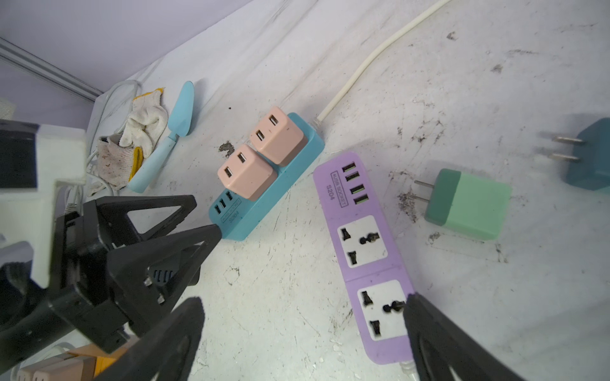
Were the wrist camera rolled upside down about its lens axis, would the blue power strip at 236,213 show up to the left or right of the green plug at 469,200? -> right
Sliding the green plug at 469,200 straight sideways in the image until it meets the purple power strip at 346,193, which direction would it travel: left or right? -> left
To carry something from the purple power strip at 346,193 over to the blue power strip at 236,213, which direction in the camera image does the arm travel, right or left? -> left
